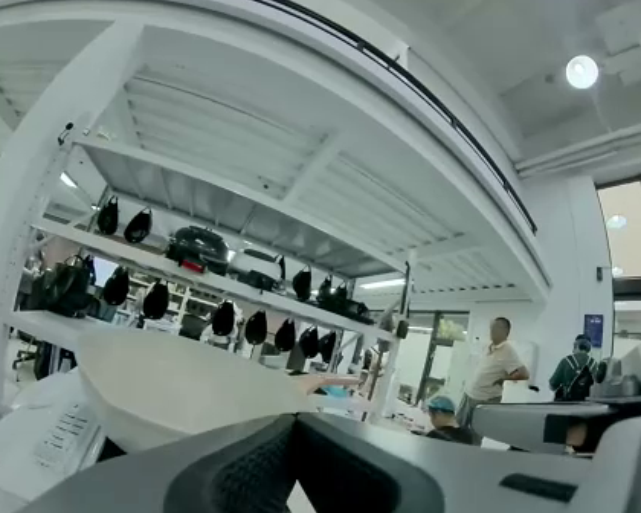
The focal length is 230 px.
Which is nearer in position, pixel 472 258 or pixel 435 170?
pixel 435 170

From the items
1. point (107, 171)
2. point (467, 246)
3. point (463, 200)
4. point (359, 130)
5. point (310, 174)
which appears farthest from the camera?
point (467, 246)

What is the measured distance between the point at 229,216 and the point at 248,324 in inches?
28.69

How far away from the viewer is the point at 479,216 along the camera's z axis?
1.995 m

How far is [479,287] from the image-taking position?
160.32 inches

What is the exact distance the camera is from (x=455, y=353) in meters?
3.583

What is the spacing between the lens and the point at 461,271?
3.689m

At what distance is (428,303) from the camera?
482.4 centimetres

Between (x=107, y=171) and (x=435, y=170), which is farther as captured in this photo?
(x=435, y=170)

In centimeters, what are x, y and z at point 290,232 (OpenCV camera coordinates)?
(-17.8, -14.6, 140.8)

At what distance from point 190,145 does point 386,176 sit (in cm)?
213.4

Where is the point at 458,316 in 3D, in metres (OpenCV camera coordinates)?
(2.847, 1.118, 4.321)

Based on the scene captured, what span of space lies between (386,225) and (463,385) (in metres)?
2.925

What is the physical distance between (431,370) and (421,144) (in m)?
4.315

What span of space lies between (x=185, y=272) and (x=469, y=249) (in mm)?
3070

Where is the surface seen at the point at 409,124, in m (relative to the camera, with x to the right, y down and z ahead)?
(0.661, -0.983, 1.626)

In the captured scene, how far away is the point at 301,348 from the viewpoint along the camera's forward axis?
162.6 centimetres

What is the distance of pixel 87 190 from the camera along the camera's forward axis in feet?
10.837

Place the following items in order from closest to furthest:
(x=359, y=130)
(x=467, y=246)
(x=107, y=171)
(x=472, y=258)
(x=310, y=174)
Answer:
(x=107, y=171) < (x=359, y=130) < (x=310, y=174) < (x=467, y=246) < (x=472, y=258)

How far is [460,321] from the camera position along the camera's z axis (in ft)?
13.981

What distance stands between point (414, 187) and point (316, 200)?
3.957 ft

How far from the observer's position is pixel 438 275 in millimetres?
4161
